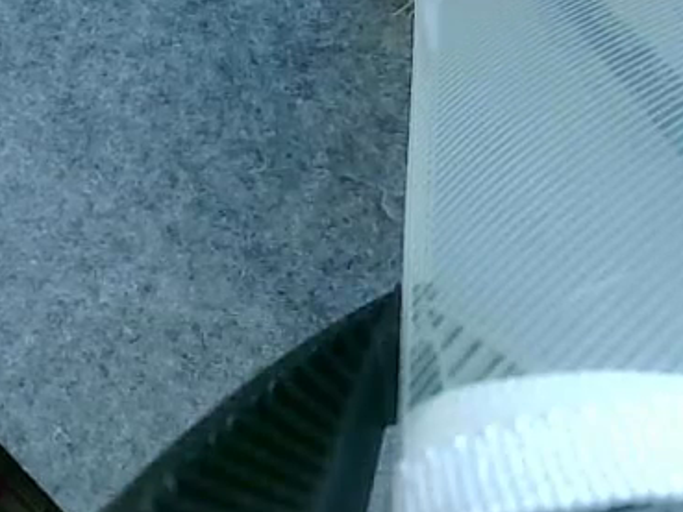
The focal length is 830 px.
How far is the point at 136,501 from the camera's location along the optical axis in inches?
3.73

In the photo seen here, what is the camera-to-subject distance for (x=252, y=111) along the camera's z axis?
257 mm

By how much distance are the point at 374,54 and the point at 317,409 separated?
0.519 ft

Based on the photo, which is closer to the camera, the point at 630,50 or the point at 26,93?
the point at 630,50

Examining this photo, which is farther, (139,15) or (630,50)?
(139,15)

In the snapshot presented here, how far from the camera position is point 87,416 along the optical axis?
0.278 m

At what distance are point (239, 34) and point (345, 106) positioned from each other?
3.8 centimetres

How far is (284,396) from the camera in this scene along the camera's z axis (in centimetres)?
11.6

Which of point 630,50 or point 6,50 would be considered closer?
point 630,50

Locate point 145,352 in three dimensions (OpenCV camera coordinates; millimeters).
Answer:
(-61, 30, 273)

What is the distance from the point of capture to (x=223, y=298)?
0.267 meters

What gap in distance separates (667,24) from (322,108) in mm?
102

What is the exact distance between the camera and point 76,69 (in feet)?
0.864

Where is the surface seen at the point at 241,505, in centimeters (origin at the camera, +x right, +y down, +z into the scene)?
(-1.1, 2.7, 9.7)

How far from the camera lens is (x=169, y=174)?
264mm

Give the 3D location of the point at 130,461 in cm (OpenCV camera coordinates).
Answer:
(-6.5, 6.4, 27.8)

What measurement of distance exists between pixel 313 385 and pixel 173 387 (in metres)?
0.164

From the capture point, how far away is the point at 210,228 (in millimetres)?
265

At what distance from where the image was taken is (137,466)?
0.278m

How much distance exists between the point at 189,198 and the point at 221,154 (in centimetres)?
1.7

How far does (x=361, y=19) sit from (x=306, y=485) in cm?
17.7
